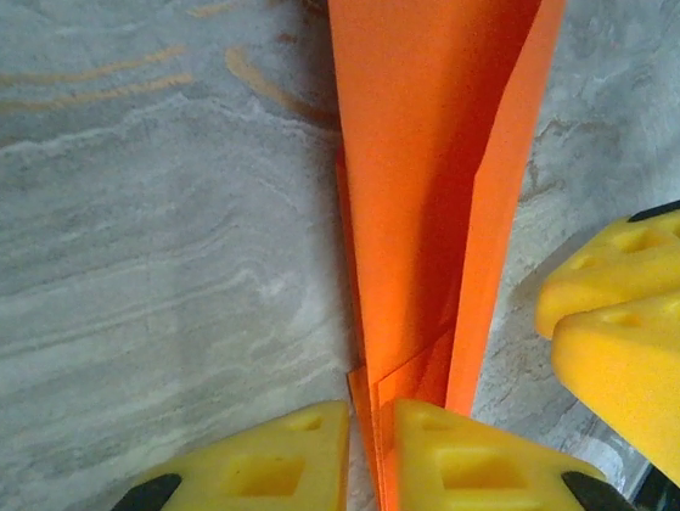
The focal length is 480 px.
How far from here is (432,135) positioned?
0.300ft

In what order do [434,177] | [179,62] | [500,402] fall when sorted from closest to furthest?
[179,62] → [434,177] → [500,402]

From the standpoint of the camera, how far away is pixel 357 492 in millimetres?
103

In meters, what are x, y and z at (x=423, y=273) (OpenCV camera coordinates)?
(0.017, 0.004, 0.097)

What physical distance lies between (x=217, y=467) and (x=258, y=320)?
0.02 m

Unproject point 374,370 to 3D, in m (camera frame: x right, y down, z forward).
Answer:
(0.007, 0.023, 0.095)

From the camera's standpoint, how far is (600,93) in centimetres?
13.9

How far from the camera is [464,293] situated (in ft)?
0.34

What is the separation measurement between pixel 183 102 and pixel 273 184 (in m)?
0.02

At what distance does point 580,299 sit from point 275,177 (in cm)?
8.5

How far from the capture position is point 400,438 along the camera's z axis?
7.8 centimetres

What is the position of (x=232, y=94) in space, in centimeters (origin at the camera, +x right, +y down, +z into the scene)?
(-1.5, -2.3, 6.9)

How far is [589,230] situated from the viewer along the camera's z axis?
5.95 inches

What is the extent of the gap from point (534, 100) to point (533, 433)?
0.11 metres

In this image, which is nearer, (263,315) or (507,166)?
(263,315)

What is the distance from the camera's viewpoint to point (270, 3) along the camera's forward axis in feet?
0.23

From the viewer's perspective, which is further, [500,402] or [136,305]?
[500,402]

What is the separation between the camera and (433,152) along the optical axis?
92mm

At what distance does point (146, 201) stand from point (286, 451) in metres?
0.04

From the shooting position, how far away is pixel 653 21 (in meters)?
0.15

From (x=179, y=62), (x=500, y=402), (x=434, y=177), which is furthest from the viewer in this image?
(x=500, y=402)
